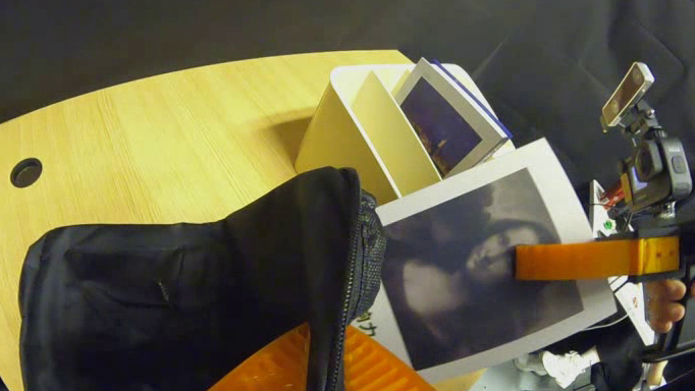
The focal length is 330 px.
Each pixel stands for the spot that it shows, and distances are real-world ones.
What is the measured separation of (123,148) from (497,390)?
6.257ft

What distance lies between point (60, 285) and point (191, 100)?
0.419 m

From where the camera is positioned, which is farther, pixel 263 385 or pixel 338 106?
pixel 338 106

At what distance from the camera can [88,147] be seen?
388mm

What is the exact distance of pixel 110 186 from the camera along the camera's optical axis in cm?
37.4

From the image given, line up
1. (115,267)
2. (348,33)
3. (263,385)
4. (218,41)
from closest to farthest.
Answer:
(263,385)
(115,267)
(218,41)
(348,33)

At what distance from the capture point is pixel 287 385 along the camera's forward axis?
0.280ft

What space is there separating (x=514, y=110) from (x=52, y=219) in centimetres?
145.8

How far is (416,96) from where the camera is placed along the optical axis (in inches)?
16.86

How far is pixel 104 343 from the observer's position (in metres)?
0.222

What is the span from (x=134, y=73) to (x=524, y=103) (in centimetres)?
129.0

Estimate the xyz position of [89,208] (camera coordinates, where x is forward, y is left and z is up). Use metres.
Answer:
(0.344, 0.351, -0.017)

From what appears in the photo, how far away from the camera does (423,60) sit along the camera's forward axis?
394mm

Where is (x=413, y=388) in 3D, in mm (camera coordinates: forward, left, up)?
(85, -22, -69)

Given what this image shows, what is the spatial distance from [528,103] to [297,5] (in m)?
1.011

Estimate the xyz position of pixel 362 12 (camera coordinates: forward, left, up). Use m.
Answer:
(0.622, -0.041, 0.462)

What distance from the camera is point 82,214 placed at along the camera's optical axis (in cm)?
33.4

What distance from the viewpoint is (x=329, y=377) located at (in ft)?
0.299

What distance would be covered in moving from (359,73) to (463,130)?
162 mm

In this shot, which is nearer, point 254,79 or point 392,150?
point 392,150

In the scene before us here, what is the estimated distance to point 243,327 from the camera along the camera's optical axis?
28.6cm

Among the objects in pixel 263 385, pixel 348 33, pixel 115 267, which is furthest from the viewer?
pixel 348 33
